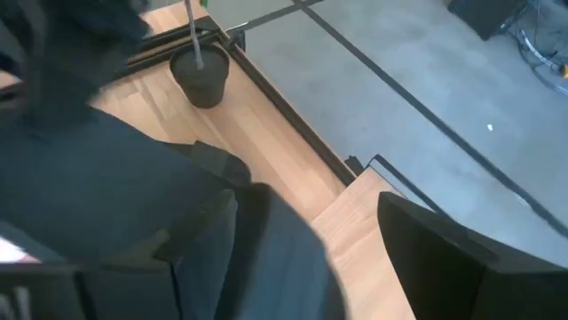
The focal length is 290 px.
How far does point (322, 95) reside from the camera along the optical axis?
6.373ft

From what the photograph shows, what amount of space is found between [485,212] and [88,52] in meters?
2.00

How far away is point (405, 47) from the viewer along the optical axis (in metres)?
2.31

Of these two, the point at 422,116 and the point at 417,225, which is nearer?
the point at 417,225

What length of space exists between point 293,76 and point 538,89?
196.4cm

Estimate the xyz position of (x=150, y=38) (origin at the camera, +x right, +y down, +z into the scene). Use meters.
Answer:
(-0.342, -0.305, 0.729)

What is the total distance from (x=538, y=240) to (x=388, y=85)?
128.9 cm

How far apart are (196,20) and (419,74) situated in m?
1.91

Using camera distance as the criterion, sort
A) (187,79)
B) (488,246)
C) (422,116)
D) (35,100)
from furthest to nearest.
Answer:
(422,116)
(187,79)
(35,100)
(488,246)

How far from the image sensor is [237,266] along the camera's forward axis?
0.508 ft

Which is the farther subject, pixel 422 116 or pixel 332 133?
pixel 422 116

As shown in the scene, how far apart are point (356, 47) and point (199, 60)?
1920 mm

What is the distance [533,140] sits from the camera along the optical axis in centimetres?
199.0

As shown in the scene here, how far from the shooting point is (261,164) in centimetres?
60.7

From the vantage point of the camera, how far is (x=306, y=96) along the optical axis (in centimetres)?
191.9

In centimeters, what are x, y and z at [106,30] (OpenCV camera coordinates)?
(-10.2, -7.3, 16.2)

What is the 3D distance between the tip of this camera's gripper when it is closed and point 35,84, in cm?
15.0

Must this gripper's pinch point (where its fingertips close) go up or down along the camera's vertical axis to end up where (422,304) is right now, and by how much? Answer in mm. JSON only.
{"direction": "down", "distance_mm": 21}

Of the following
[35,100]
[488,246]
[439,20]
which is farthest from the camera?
[439,20]

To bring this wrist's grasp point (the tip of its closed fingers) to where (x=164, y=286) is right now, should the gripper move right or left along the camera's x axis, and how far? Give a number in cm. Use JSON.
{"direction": "left", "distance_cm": 3.4}

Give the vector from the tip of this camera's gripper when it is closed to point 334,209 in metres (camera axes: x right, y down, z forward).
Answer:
(0.062, 0.056, 0.315)

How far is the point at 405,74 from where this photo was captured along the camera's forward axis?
216.1cm

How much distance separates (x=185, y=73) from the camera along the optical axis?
1.935 feet

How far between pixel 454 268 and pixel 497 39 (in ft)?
10.70

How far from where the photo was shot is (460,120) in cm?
200.1

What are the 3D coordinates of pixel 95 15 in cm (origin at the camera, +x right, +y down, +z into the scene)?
(-10.6, -8.0, 16.0)
